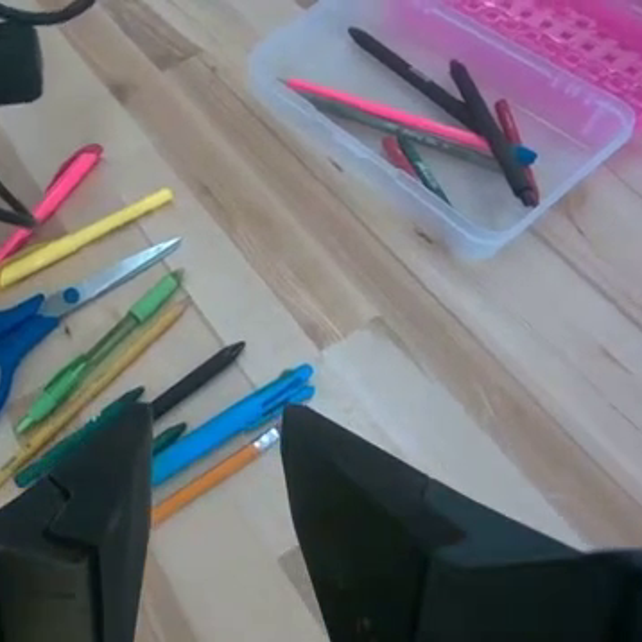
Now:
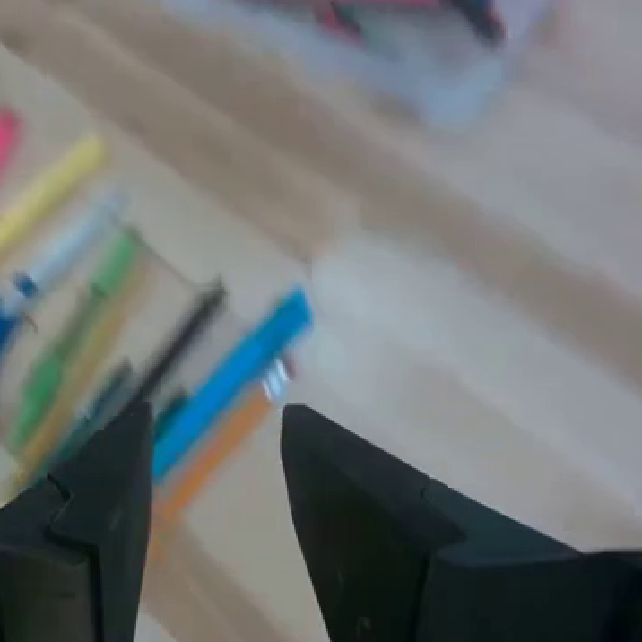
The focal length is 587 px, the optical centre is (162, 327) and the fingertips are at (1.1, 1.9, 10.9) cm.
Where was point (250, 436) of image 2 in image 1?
[233, 479]
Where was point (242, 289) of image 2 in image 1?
[258, 356]
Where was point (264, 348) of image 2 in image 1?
[264, 407]
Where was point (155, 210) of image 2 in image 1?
[203, 266]
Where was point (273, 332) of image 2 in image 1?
[276, 395]
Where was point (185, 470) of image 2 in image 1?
[175, 490]
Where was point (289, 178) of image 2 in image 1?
[324, 272]
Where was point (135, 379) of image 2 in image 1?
[145, 400]
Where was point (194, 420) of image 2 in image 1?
[190, 450]
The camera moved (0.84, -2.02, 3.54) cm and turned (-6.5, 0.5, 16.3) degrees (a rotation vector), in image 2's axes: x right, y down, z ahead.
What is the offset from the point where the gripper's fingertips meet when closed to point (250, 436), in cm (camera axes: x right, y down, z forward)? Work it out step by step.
Match in image 1: (233, 479)
Lens distortion: small
Without the rotation = (233, 479) rotated by (6.5, -0.5, -16.3) degrees = (256, 386)
Shift in y = 386 - 436 = -50 px
Pixels from centre = 386 - 327 = 59 px
Depth = (focal length · move down - pixels from centre · move ahead) / shift = (587 · (-2.02) - 59 · 3.54) / (-50) = (-1185.74 - 208.86) / (-50) = -1394.6 / (-50) = 27.9 cm
Right of the camera = (x - centre x) · depth / focal length = (250 - 162) · 27.9 / 587 = 4.2 cm
Down from the camera = (y - centre y) · depth / focal length = (436 - 327) · 27.9 / 587 = 5.2 cm
From the fingertips = (right, down, depth) - fingertips = (4.2, 5.2, 27.9) - (1.1, 1.9, 10.9) = (3.1, 3.3, 17.0) cm
Between the fingers? no
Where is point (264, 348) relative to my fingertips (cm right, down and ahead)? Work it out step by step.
Match in image 1: (264, 407)
Lens distortion: small
Without the rotation = (264, 407) rotated by (6.5, -0.5, -16.3) degrees = (267, 310)
Shift in y = 310 - 348 = -38 px
Pixels from centre = 310 - 327 = -17 px
Depth = (focal length · move down - pixels from centre · move ahead) / shift = (587 · (-2.02) - (-17) · 3.54) / (-38) = (-1185.74 - (-60.18)) / (-38) = -1125.56 / (-38) = 29.6 cm
Right of the camera = (x - centre x) · depth / focal length = (264 - 162) · 29.6 / 587 = 5.1 cm
Down from the camera = (y - centre y) · depth / focal length = (348 - 327) · 29.6 / 587 = 1.1 cm
From the fingertips = (right, down, depth) - fingertips = (5.1, 1.1, 29.6) - (1.1, 1.9, 10.9) = (4.0, -0.8, 18.7) cm
Between the fingers? no
